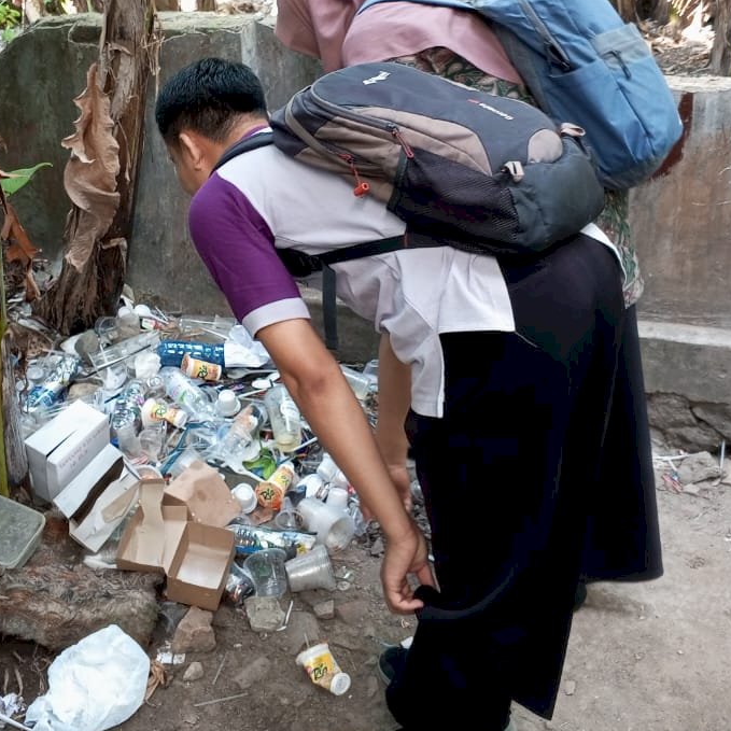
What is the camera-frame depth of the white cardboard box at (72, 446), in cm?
253.1
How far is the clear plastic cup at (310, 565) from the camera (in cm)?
238.5
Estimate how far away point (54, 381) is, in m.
3.15
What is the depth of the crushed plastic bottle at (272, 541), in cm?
247.9
